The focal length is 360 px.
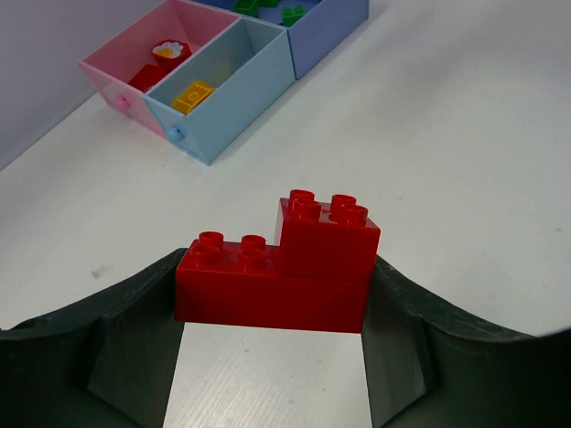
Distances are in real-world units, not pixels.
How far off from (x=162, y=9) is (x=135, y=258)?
369 mm

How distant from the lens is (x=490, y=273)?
285 mm

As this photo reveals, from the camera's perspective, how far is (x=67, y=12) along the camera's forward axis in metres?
0.50

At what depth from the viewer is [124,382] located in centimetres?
8.7

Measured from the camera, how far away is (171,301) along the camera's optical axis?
121 millimetres

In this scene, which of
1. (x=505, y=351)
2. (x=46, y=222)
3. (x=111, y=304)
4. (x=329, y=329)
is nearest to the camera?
(x=505, y=351)

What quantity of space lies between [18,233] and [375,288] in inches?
17.52

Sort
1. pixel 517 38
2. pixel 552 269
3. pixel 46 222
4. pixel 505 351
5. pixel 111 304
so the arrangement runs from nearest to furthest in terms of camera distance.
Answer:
1. pixel 505 351
2. pixel 111 304
3. pixel 552 269
4. pixel 46 222
5. pixel 517 38

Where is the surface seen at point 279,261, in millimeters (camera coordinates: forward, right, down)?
(113, -2, 15)

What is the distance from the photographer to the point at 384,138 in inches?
15.11

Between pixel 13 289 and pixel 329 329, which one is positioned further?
pixel 13 289

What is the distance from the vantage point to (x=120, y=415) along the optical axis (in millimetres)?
85

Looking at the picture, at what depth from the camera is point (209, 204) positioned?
37.7 cm

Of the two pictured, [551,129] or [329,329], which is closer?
[329,329]

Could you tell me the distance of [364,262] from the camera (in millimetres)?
114

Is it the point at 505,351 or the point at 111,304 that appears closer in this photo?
the point at 505,351

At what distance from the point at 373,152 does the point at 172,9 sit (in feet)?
1.23

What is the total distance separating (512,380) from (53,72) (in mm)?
639

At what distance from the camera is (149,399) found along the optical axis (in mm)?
103

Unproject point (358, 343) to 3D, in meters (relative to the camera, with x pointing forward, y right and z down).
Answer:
(0.274, 0.056, 0.100)

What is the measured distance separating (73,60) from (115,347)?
23.19 inches

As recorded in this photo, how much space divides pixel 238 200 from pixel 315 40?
0.767ft

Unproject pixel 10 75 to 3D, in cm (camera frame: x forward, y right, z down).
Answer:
(47.6, -37.0, -18.7)
